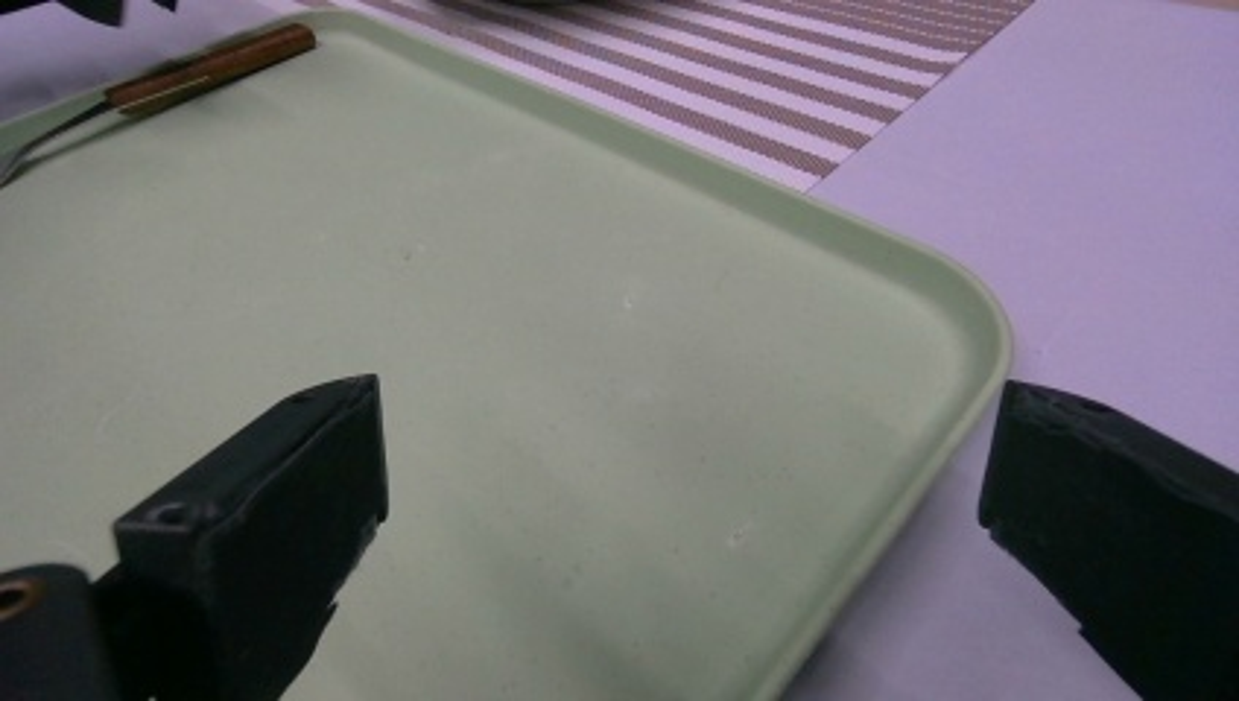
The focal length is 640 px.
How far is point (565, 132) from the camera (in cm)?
25.1
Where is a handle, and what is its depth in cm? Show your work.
Pixel: (144, 94)
Endpoints: (115, 106), (312, 35)
Size in the image = sqrt((312 - 115)**2 + (106 - 35)**2) = 209 px
Physical size ~ 9.7 cm
Distance = focal length * physical size / size in the image = 640 * 9.7 / 209 = 29.7 cm
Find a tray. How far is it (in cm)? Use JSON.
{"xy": [691, 369], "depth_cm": 17.0}
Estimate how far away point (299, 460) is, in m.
0.066
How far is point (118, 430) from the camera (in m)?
0.176
